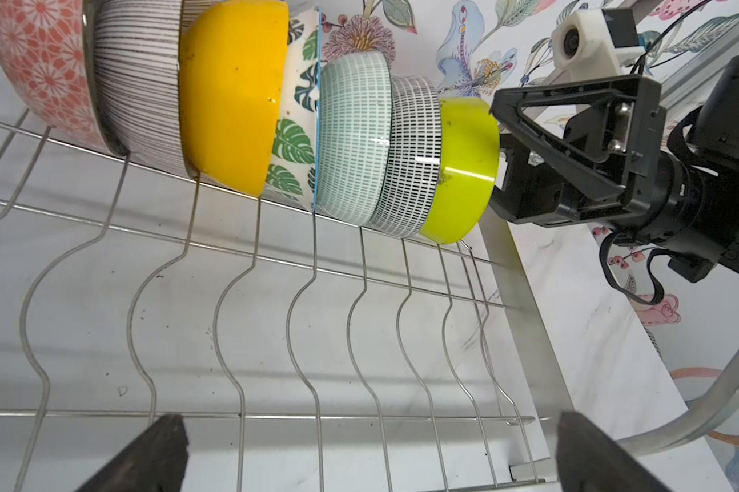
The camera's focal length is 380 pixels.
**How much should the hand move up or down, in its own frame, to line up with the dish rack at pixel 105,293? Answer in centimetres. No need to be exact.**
down: 4

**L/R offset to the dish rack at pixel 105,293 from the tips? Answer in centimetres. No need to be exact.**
left: 15

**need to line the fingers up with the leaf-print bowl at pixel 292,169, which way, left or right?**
left

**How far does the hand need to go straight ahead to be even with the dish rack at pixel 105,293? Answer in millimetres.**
108

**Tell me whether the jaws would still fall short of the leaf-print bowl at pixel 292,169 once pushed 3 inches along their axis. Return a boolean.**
True

